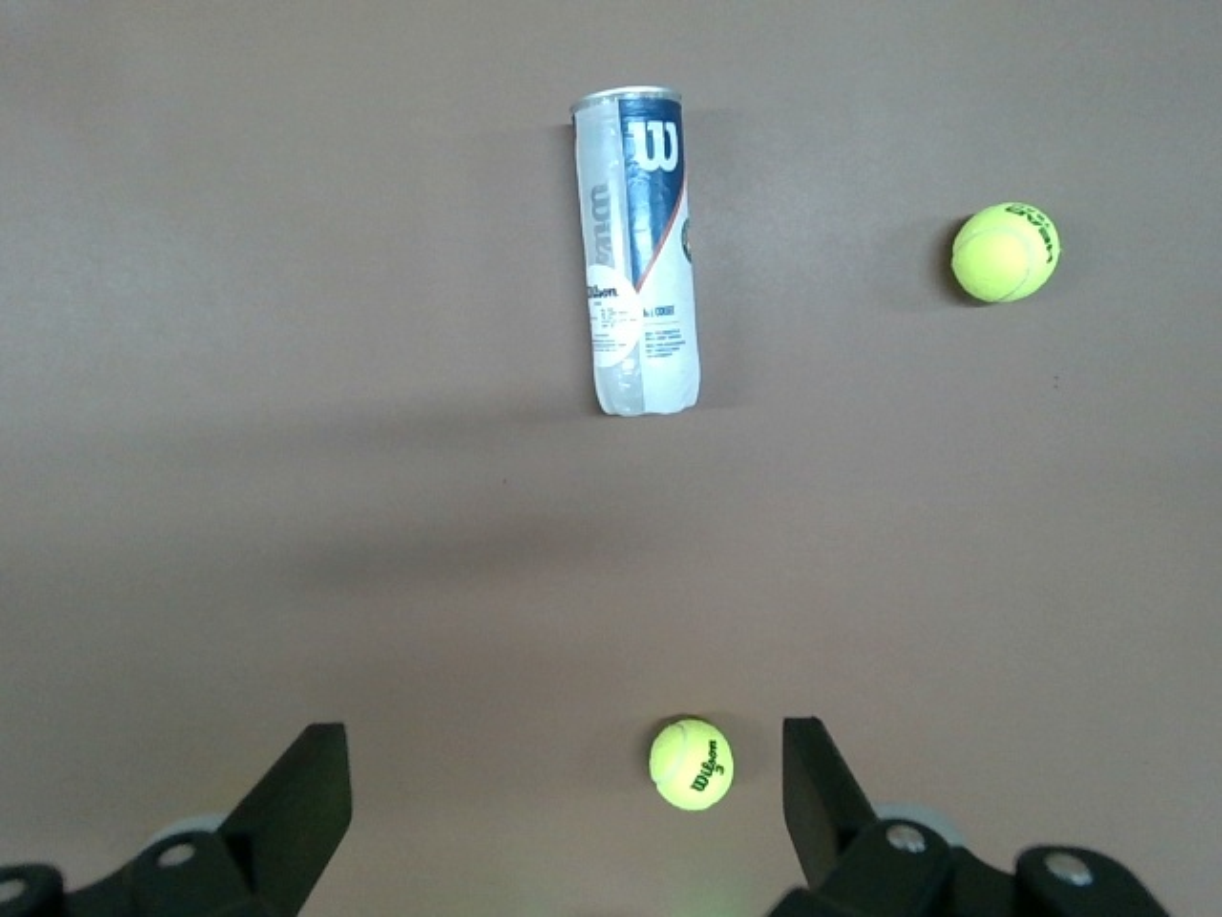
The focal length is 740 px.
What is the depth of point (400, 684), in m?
0.622
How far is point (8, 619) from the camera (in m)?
0.618
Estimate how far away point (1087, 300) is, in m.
0.544
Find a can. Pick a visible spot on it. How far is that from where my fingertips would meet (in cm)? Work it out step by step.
Where the fingertips would meet: at (567, 730), depth: about 16.4 cm
Can: at (634, 249), depth: about 46.2 cm
Forward = object depth - fingertip depth = 46.2 - 16.4 = 29.8 cm
Right of the fingertips: about 2.3 cm
Down from the fingertips: about -19.2 cm
Straight-line distance = sqrt(forward^2 + right^2 + down^2) = sqrt(29.8^2 + 2.3^2 + (-19.2)^2) = 35.5 cm
